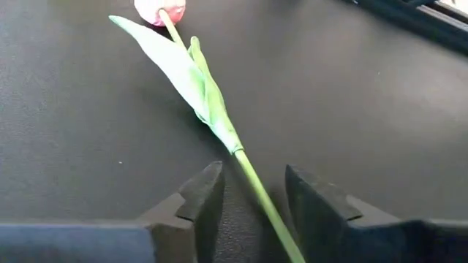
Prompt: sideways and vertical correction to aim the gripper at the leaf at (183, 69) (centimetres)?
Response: left by 3.5, up by 4.6

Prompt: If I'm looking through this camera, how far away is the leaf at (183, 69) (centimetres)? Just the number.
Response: 11.0

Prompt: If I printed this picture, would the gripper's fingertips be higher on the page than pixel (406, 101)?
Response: no

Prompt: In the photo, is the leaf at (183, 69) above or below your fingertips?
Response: above

